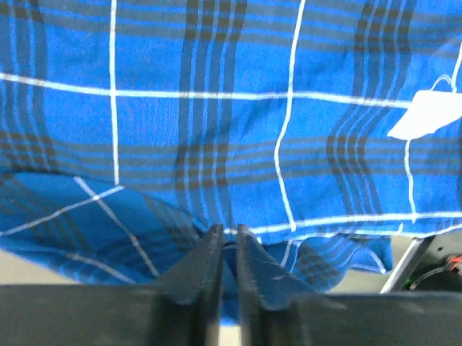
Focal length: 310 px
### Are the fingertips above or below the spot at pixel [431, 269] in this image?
above

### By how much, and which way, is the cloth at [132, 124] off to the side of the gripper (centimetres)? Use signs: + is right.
-6.8

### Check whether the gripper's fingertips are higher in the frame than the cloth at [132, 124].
no

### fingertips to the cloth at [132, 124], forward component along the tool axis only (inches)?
3.8

